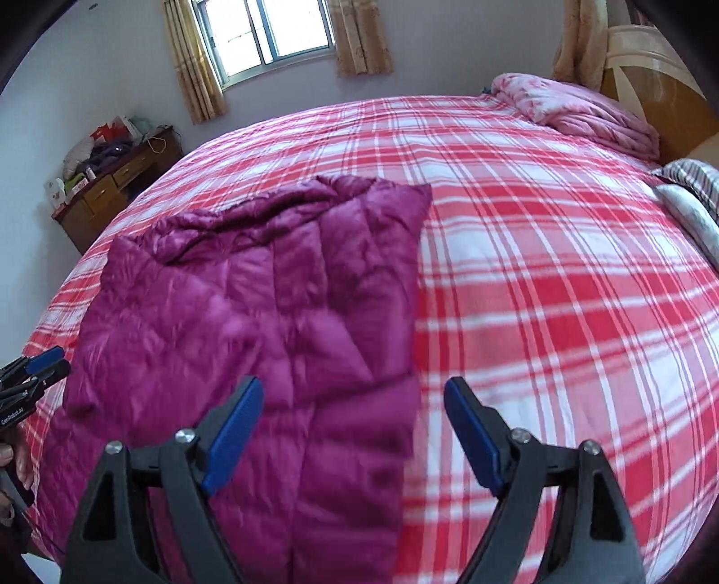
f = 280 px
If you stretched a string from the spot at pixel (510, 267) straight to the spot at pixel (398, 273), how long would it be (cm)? 11.2
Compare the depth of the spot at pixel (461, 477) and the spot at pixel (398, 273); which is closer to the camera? spot at pixel (461, 477)
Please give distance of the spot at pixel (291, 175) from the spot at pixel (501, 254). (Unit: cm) 35.4
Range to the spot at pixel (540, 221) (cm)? 23.7
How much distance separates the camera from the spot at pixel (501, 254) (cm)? 21.8
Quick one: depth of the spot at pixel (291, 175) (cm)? 41.8
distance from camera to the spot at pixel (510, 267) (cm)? 20.6
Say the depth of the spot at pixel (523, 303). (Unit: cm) 18.2
